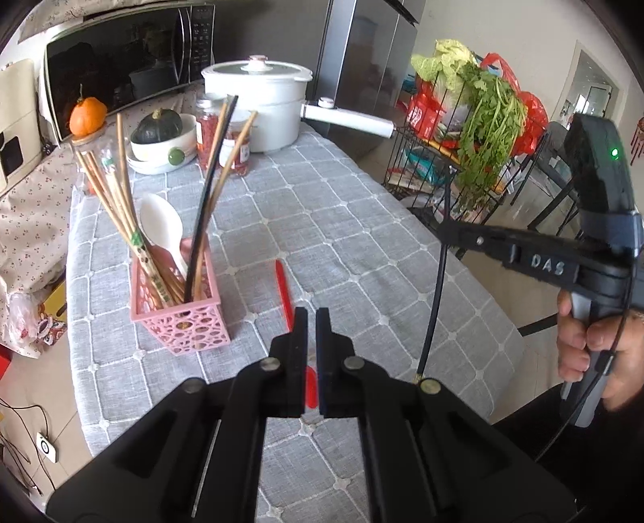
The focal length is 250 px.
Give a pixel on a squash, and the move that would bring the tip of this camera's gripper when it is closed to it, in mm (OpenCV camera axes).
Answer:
(161, 136), offset (-284, -257, 240)

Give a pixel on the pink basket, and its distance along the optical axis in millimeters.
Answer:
(181, 325), 188 millimeters

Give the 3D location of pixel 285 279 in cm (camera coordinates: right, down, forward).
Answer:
(-3.2, 3.3, 31.5)

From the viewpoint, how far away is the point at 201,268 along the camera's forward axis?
204mm

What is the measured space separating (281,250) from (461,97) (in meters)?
0.448

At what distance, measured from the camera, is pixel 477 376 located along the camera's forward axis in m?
0.241

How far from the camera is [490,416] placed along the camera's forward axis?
0.207 m

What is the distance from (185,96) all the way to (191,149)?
0.316 m

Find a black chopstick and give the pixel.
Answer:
[437,289]

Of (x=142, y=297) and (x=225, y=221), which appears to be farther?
(x=225, y=221)

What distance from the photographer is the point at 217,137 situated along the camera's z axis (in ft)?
0.537

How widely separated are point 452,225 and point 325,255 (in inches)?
8.21

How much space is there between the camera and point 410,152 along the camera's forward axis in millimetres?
513

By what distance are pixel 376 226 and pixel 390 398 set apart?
1.197ft

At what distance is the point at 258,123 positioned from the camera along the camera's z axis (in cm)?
42.3

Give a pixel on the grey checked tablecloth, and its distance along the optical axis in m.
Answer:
(361,224), 0.403 m

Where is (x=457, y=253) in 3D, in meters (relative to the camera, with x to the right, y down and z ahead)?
(0.369, 0.001, 0.544)

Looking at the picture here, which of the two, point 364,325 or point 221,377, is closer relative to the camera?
point 221,377

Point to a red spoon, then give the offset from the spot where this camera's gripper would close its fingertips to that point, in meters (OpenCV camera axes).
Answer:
[283,291], offset (-0.033, 0.012, 0.171)

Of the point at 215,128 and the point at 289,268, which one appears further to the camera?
the point at 215,128

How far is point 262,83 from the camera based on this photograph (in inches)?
14.13

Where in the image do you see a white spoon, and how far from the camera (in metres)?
[161,224], 0.189 metres

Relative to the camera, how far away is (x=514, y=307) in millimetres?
805
